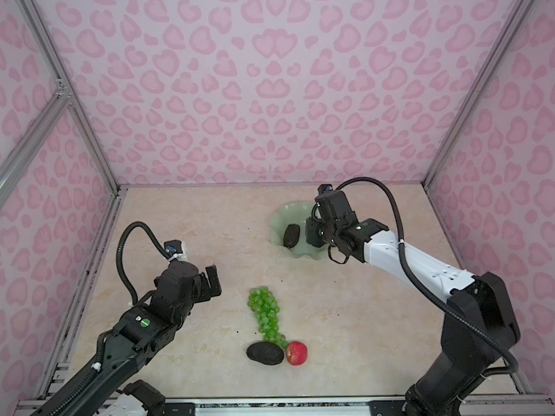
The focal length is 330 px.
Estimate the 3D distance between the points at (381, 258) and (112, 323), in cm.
72.6
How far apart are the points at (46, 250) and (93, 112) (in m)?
0.441
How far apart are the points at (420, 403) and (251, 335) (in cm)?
41.0
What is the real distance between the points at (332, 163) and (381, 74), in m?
0.345
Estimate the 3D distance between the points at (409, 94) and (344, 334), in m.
0.731
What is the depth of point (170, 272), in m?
0.581
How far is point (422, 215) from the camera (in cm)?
114.7
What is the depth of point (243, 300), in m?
0.940
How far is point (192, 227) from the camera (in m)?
1.115
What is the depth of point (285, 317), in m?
0.912
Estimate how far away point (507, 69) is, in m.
0.874
